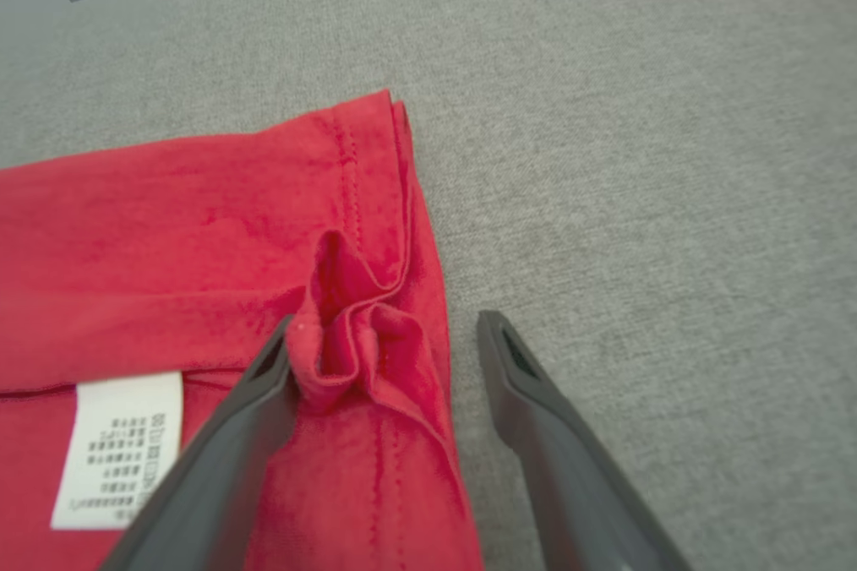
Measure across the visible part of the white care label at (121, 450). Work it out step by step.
Physical size ~ 3.3 cm
Endpoints: (106, 530), (135, 377)
Apparent size = sqrt((135 - 106)**2 + (530 - 377)**2) = 156 px
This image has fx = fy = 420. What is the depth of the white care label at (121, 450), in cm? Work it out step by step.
Distance from the camera = focal length * physical size / apparent size = 420 * 3.3 / 156 = 8.9 cm
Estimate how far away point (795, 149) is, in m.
0.113
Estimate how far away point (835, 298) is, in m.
0.091
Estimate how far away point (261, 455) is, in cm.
7.7
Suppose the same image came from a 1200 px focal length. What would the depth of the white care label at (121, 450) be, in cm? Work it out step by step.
Distance from the camera = focal length * physical size / apparent size = 1200 * 3.3 / 156 = 25.4 cm
